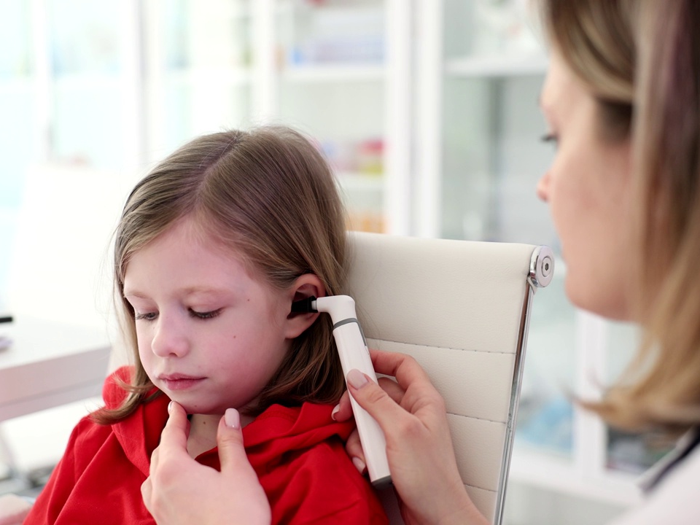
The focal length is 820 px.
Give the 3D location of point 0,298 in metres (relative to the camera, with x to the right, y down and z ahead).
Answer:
(-1.57, 0.16, 3.64)

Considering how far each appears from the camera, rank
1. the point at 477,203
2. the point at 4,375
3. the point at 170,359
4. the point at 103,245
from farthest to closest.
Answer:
the point at 477,203 → the point at 103,245 → the point at 4,375 → the point at 170,359

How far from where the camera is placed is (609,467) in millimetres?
2242

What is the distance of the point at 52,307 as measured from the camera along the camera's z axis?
177 cm

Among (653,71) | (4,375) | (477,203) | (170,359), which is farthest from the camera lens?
(477,203)

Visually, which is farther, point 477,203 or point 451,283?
point 477,203

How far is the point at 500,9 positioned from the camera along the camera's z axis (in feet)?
7.67

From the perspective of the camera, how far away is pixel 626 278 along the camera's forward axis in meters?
0.61

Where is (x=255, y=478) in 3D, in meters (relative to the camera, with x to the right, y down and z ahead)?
(-0.09, 0.22, 0.82)

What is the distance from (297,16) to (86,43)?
3.27 ft

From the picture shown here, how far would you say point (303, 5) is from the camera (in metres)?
2.75

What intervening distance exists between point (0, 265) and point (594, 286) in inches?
137

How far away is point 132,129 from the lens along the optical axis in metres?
3.02

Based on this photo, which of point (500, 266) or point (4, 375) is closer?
point (500, 266)

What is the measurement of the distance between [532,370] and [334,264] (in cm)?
163

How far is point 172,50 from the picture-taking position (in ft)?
9.88

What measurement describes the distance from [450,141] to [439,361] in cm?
159

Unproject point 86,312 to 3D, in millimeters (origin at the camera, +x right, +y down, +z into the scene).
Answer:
(-561, 106, 1730)

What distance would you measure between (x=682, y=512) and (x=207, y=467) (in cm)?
49

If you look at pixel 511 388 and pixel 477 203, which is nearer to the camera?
pixel 511 388

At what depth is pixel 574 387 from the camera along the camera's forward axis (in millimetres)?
2295

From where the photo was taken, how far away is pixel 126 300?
1.02m

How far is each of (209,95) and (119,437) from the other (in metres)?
2.18
